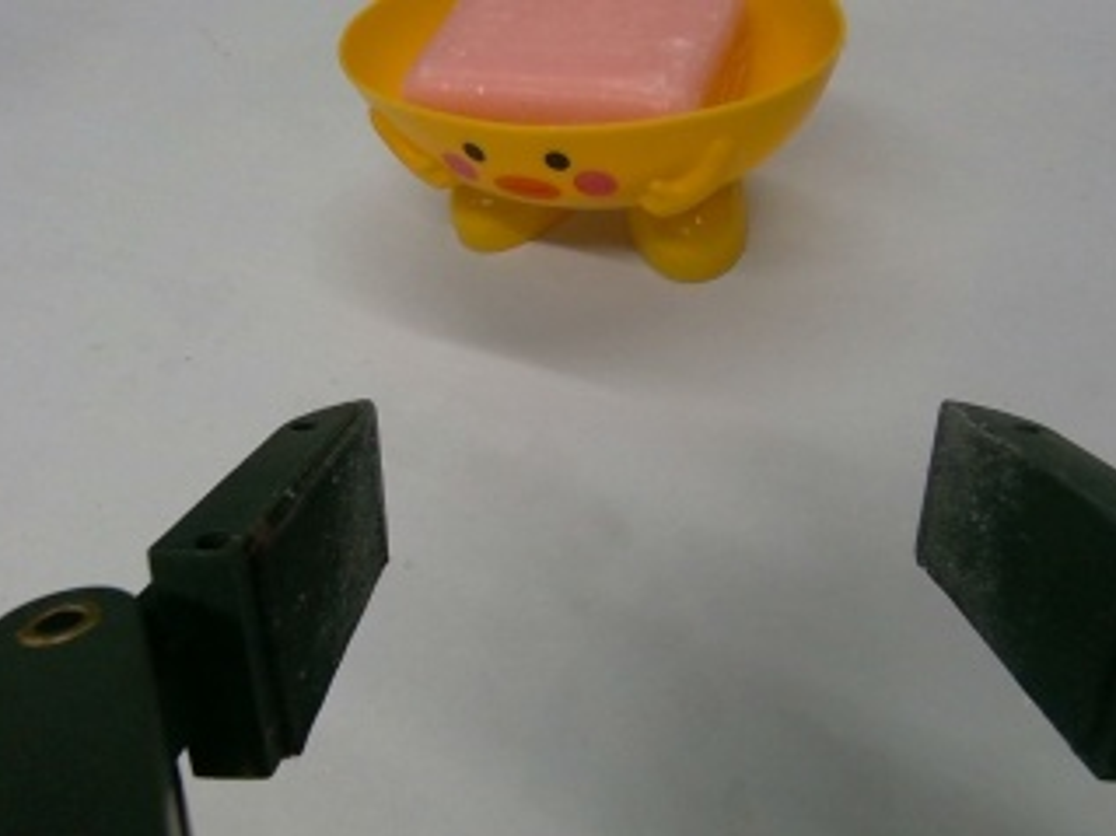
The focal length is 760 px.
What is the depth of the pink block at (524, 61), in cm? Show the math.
Actual span ≈ 7.3 cm
Edge pixels: (418, 61), (722, 61)
Apparent span = 722 − 418 = 304 px
Depth = focal length × actual span / apparent span = 760 × 7.3 / 304 = 18.2 cm
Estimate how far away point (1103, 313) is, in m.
0.18
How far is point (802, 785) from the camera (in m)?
0.14
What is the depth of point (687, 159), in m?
0.16
